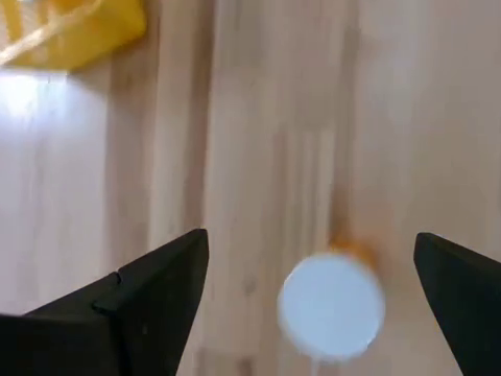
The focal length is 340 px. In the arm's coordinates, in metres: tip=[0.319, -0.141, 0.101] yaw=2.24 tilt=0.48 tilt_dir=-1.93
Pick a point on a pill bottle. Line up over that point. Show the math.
Pill bottle: at (331, 301)
Where the gripper would land: (348, 231)
Gap right in the picture ≈ -0.001 m
Gap up in the picture ≈ -0.026 m
Picture right, in the arm's axes = (cos(yaw), sin(yaw)) = (cos(2.24), sin(2.24)) = (-0.620, 0.784)
Picture up, in the arm's axes = (-sin(yaw), cos(yaw)) = (-0.784, -0.620)
Move = gap right × picture right + gap up × picture up = -0.001 × (-0.620, 0.784) + (-0.026) × (-0.784, -0.620) = (0.021, 0.015) m
New position = tip + move = (0.319, -0.141) + (0.021, 0.015) = (0.340, -0.126) m
Distance to move = √(0.021² + 0.015²) = 0.026 m
Already lined up (within 0.02 m)? 0.026 ≥ 0.02, so no
